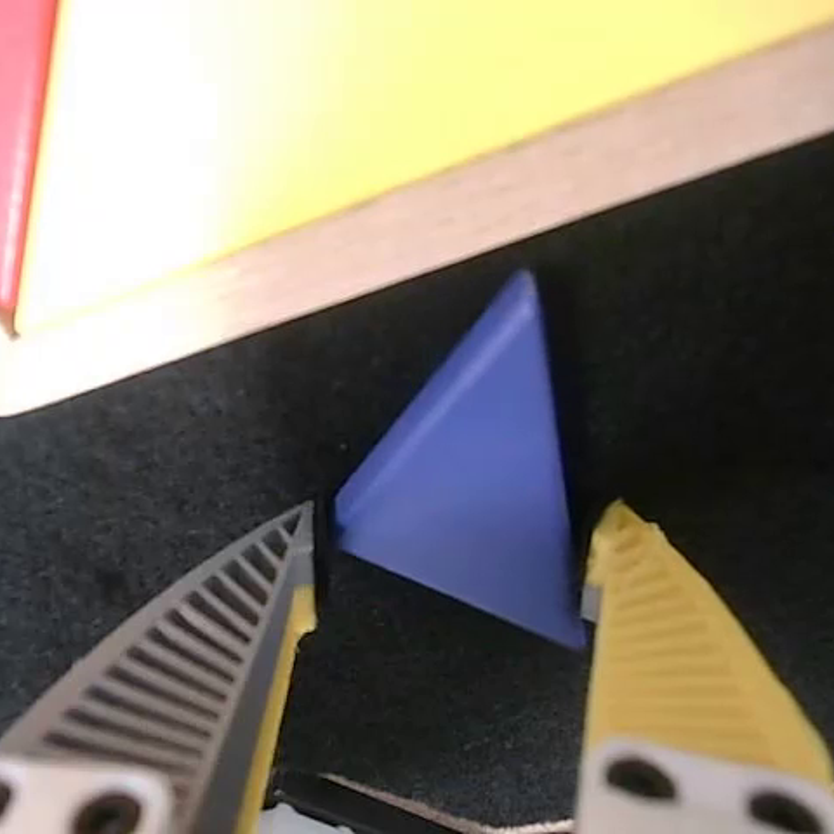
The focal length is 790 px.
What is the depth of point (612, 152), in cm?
7.9
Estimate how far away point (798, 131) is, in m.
0.076
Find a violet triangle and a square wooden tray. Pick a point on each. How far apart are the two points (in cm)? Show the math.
Violet triangle: pixel (473, 469), depth ≈ 10.5 cm
Square wooden tray: pixel (402, 235), depth ≈ 8.6 cm
Gap in the image plane ≈ 2.9 cm
Depth gap = 10.5 − 8.6 = 1.9 cm
Distance = √(gap in the image plane² + depth gap²) = √(2.9² + 1.9²) = 3.5 cm
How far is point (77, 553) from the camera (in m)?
0.127
